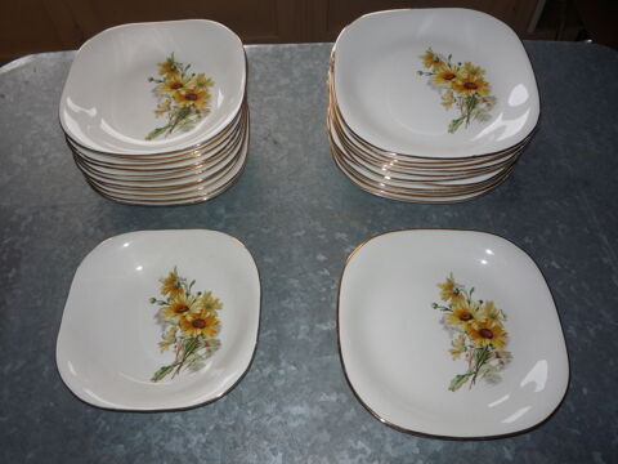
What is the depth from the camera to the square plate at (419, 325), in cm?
59.1
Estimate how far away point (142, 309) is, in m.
0.577
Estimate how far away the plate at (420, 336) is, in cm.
59.1
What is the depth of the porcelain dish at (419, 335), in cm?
59.1
